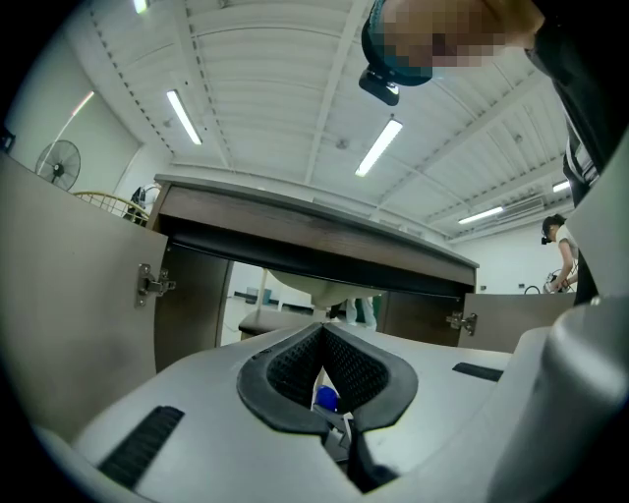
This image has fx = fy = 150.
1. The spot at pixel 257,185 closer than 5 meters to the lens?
Yes.
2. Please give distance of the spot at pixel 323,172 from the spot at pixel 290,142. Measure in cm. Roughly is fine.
94 centimeters.
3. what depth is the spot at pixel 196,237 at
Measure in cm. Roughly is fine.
18 centimeters.
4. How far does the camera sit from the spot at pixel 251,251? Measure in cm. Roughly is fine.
19 centimeters.
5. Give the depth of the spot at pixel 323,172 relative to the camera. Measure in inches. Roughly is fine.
116 inches.
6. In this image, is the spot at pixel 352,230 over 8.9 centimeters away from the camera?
Yes.
